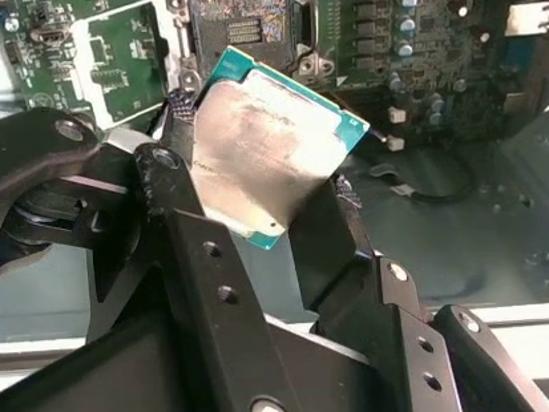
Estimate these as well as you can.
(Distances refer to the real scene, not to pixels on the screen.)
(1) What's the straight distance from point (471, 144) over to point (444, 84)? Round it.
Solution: 5 centimetres
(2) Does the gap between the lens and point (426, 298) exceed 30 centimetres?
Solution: no
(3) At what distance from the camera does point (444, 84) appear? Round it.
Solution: 33 centimetres
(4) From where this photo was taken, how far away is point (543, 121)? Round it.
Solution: 29 centimetres
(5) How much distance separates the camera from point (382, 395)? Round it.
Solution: 9 centimetres
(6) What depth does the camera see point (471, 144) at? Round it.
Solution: 36 centimetres
